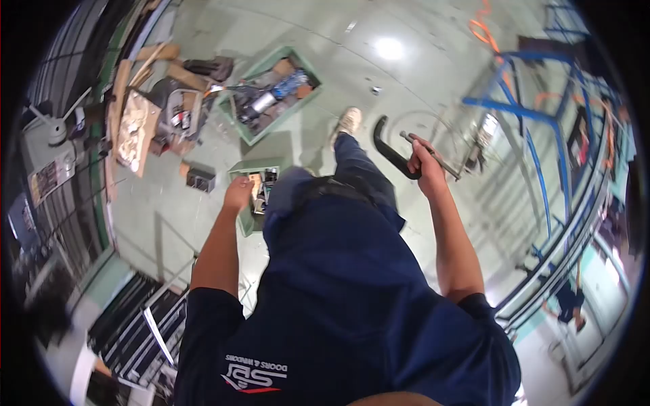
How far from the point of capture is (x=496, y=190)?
1433mm

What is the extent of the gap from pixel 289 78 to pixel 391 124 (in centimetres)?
67.3

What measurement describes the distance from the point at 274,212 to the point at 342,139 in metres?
0.597

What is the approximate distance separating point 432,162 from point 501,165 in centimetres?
157.2

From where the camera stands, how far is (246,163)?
1277 millimetres

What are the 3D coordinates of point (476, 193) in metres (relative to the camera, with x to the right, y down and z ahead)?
(1.270, -0.118, 1.395)

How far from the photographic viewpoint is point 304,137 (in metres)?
1.212

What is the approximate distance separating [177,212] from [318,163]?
1.257 meters

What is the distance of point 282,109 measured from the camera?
1.059m

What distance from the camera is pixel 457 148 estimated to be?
4.061 ft

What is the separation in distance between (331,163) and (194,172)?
0.967 metres

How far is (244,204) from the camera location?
1.749 ft

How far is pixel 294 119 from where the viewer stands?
116.9 centimetres

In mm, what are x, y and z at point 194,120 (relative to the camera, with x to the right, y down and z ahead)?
(-702, -472, 900)

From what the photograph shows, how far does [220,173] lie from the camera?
132.5cm

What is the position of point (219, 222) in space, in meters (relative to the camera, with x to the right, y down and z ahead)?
(-0.240, 0.036, 0.435)

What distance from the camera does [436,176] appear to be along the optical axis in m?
0.403

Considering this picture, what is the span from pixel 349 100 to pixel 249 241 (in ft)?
4.414
